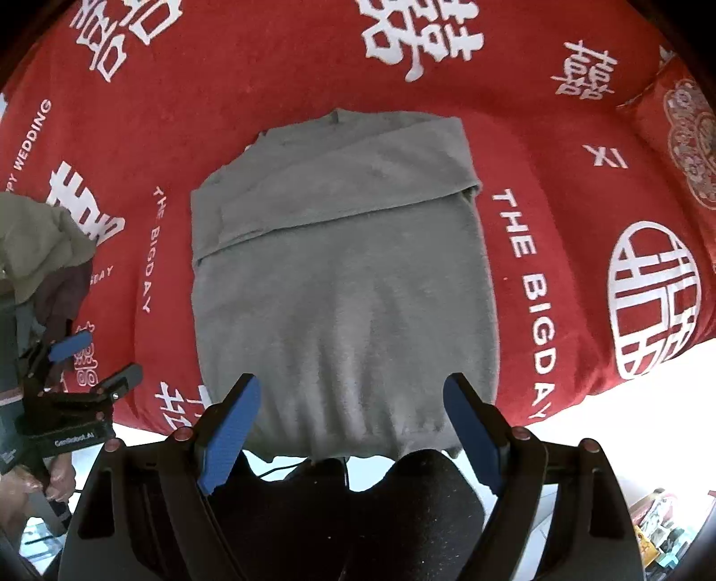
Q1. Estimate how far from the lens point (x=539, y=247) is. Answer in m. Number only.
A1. 0.291

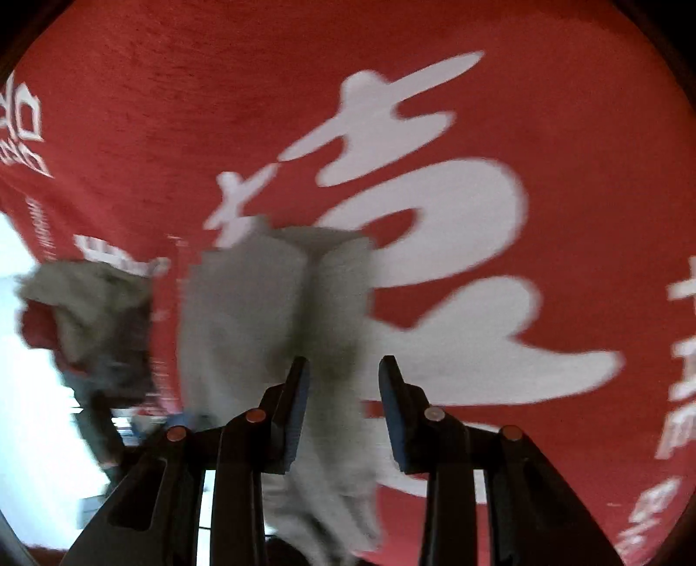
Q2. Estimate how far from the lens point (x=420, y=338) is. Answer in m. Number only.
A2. 0.134

